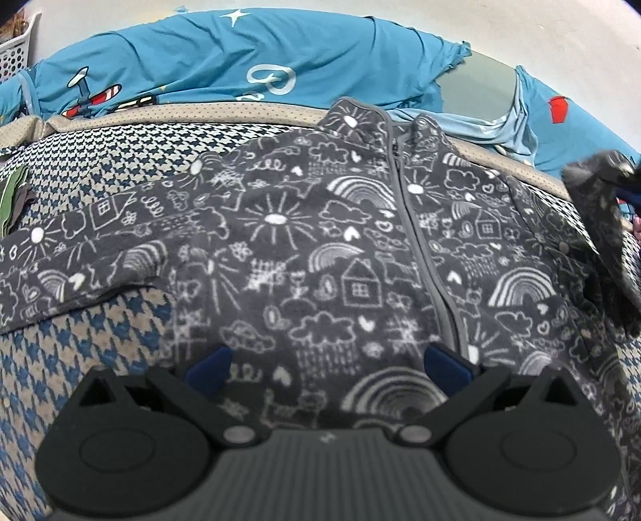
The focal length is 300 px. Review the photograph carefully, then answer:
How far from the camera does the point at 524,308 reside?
0.209m

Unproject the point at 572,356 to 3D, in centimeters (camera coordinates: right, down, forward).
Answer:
(20.8, 6.7, 18.3)

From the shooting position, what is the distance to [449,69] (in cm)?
33.3

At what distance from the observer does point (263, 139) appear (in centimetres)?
26.9

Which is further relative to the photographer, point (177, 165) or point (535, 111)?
point (535, 111)

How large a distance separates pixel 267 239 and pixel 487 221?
209mm

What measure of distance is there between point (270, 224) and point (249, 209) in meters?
0.024

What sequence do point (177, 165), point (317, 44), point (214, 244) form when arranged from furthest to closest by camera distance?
point (317, 44) > point (177, 165) > point (214, 244)

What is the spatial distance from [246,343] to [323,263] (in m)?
0.076

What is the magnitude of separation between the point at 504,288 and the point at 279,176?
21.4 cm

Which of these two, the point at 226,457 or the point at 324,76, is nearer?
the point at 226,457

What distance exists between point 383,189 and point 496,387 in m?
0.222

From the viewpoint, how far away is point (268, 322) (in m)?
0.178

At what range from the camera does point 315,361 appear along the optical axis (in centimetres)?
16.6

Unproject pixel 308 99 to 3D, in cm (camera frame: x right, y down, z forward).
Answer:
(-2.7, -25.2, 37.2)

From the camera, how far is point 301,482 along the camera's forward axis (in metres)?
0.046

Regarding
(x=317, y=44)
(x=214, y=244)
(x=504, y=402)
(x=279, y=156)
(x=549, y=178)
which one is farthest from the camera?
(x=549, y=178)

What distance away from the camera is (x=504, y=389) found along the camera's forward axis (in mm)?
79

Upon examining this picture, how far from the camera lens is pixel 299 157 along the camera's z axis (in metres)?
0.263

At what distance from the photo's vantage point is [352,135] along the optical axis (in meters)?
0.287

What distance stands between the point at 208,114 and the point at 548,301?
472 mm

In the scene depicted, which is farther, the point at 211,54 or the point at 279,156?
the point at 211,54

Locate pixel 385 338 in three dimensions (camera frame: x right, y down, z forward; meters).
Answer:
(0.036, 0.038, 0.178)
